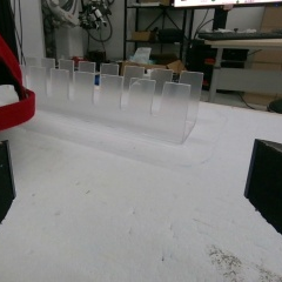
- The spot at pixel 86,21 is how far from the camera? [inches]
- 116.0 in
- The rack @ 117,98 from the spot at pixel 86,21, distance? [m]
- 3.036 m
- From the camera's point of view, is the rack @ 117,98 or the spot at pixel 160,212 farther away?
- The rack @ 117,98
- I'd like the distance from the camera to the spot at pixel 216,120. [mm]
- 365 mm
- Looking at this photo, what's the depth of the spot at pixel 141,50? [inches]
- 106.0 in
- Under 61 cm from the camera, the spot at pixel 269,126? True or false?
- True
